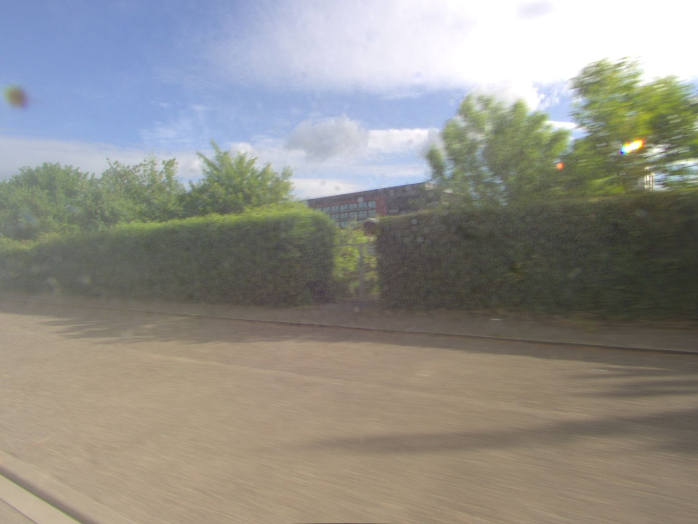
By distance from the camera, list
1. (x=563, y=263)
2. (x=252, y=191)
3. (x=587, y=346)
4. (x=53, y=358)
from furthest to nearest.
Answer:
1. (x=252, y=191)
2. (x=563, y=263)
3. (x=53, y=358)
4. (x=587, y=346)

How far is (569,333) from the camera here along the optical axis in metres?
6.82

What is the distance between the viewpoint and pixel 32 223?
27720 millimetres

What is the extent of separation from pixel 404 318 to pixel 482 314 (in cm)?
151

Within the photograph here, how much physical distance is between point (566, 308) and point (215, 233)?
27.9 ft

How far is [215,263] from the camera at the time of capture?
11.8 m

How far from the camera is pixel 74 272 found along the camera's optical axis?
1648 centimetres

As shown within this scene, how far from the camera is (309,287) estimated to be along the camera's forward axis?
11402mm

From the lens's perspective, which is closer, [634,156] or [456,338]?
[456,338]

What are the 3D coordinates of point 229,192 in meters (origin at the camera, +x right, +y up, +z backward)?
(-4.61, 2.57, -16.48)

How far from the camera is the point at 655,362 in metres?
5.29

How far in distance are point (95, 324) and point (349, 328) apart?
636 centimetres

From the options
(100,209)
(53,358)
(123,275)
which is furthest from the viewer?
(100,209)

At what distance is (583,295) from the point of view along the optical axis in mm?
7537

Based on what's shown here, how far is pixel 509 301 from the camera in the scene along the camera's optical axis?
828 cm

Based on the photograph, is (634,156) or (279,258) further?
(279,258)

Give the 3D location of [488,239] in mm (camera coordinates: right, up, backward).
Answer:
(2662, 411, -8236)

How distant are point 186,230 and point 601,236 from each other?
10.3 m

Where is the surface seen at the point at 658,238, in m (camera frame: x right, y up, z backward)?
(4.93, 0.35, -6.93)

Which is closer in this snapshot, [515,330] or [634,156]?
[515,330]

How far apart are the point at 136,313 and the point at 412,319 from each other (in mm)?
7711

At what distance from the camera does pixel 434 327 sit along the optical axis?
301 inches

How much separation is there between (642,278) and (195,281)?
35.0 feet
